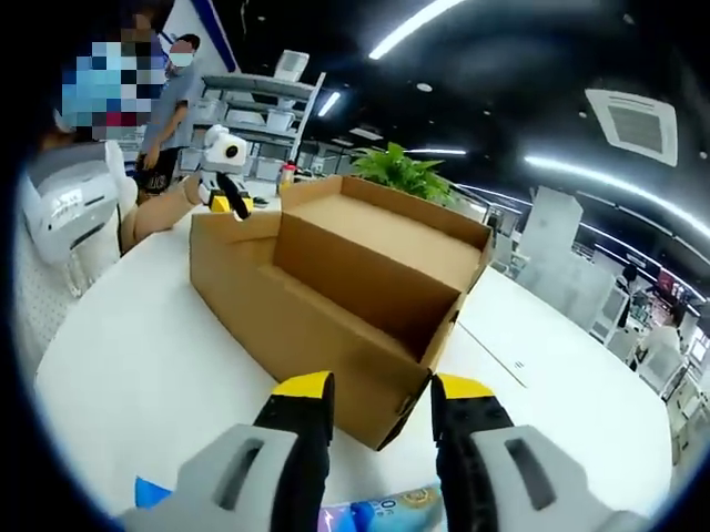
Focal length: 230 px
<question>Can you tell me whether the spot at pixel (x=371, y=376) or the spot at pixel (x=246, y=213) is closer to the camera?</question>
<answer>the spot at pixel (x=371, y=376)</answer>
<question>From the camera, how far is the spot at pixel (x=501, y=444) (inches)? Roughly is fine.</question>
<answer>2 inches</answer>
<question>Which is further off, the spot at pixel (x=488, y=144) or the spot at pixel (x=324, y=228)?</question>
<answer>the spot at pixel (x=488, y=144)</answer>
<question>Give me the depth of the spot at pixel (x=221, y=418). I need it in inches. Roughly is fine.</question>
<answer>4 inches</answer>
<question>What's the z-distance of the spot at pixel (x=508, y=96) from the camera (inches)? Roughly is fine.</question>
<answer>75 inches</answer>
